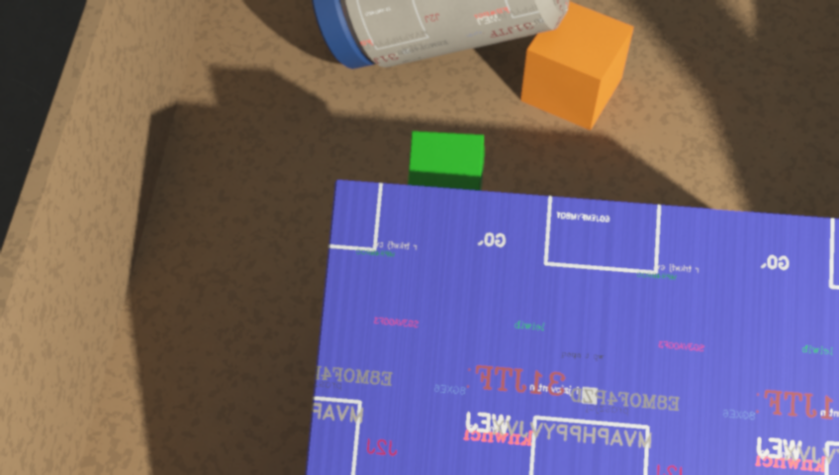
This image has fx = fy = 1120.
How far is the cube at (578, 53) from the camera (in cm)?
56.5
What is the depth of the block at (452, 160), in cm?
44.5
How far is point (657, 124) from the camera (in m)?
0.582
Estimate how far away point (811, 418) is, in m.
0.396
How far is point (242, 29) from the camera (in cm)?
61.7
